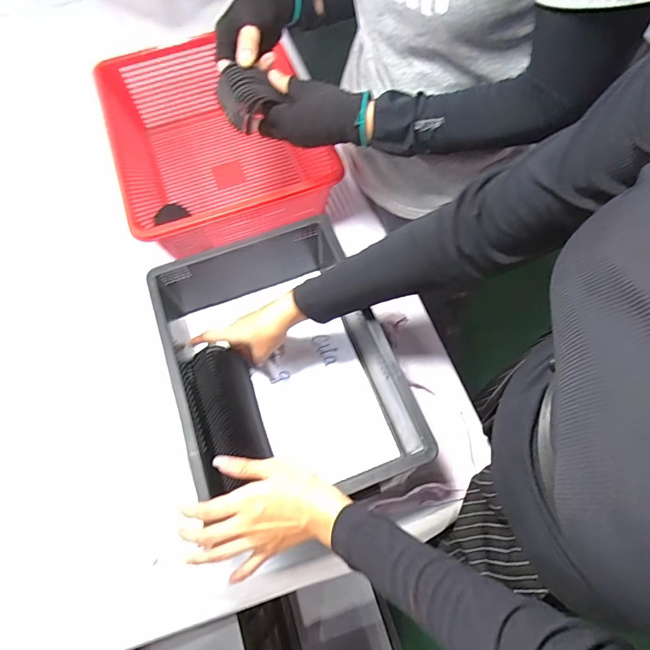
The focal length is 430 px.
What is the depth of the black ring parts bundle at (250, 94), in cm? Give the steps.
Edge pixels: (221, 70), (264, 115)
Actual size ≈ 6.9 cm
Apparent size = sqrt((264 - 221)^2 + (115 - 70)^2) = 62 px
Distance = focal length * actual size / apparent size = 430 * 6.9 / 62 = 47.9 cm
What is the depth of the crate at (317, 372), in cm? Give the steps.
Edge pixels: (267, 232), (352, 494)
Actual size ≈ 35.4 cm
Apparent size = sqrt((352 - 267)^2 + (494 - 232)^2) = 275 px
Distance = focal length * actual size / apparent size = 430 * 35.4 / 275 = 55.4 cm
